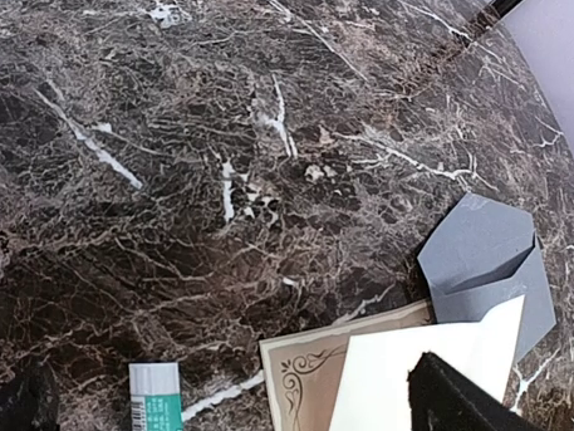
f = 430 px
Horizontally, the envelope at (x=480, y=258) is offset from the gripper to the right.
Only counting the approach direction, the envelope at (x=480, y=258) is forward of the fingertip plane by 0.21 metres.
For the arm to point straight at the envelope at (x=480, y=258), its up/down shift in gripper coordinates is 0.13 metres down.
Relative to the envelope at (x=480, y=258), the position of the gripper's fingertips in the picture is lower.
